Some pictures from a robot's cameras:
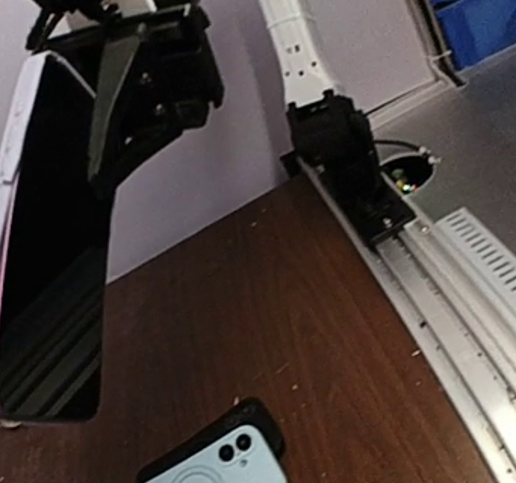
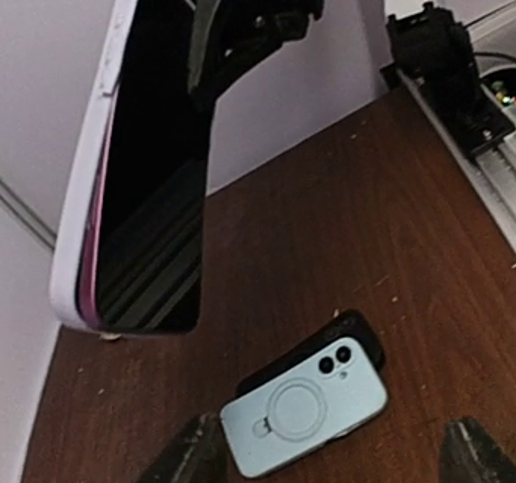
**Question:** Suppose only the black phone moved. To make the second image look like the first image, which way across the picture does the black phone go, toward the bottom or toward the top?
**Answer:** Toward the bottom

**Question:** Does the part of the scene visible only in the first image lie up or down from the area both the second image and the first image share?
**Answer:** Up

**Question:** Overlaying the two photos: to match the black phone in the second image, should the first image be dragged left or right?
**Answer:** Right

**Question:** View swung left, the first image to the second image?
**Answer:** Yes

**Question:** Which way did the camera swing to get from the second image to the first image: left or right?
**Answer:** Right

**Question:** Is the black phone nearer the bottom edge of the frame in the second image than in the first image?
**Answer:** No

